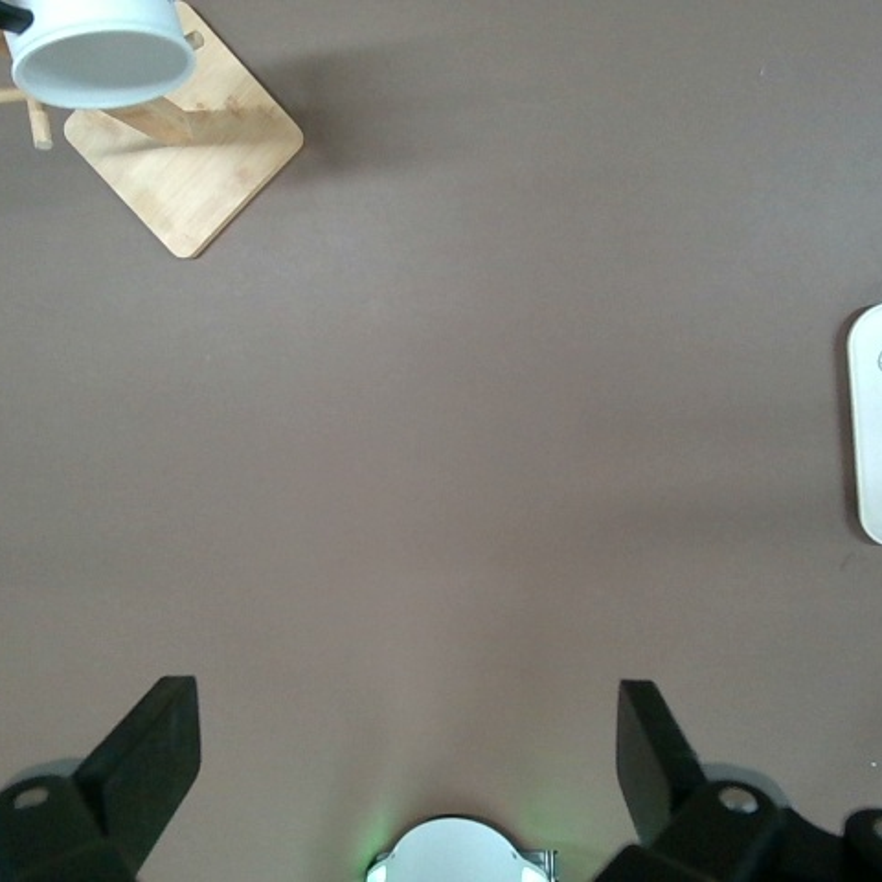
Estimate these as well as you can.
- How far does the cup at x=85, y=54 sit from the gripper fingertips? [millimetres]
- 379 mm.
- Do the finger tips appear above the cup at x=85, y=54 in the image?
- No.
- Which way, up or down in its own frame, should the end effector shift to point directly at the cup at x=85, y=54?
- Up.
